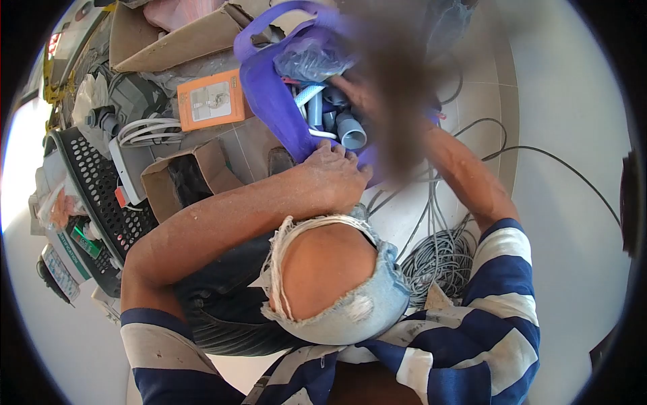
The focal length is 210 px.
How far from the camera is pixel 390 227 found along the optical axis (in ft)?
2.109

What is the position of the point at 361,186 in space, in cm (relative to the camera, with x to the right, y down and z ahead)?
(5.3, -2.4, 26.8)

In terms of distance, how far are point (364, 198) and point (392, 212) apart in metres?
0.112

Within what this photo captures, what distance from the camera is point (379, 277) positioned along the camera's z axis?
144mm

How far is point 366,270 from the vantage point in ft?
0.457

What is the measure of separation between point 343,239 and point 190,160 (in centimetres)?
47.3

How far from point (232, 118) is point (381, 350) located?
17.49 inches

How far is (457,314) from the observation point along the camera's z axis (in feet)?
0.581

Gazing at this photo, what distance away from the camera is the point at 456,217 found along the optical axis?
0.637m

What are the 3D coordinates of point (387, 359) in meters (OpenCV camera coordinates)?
(0.063, 0.145, 0.148)

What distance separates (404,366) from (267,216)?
19.4 centimetres

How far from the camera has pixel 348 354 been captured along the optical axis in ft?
0.596

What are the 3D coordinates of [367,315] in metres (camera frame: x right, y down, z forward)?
(0.033, 0.081, 0.133)

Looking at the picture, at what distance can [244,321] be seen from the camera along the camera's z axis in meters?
0.269

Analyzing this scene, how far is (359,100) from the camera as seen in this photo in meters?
0.309

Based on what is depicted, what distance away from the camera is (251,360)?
10.69 inches

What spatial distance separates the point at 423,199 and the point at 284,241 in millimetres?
532
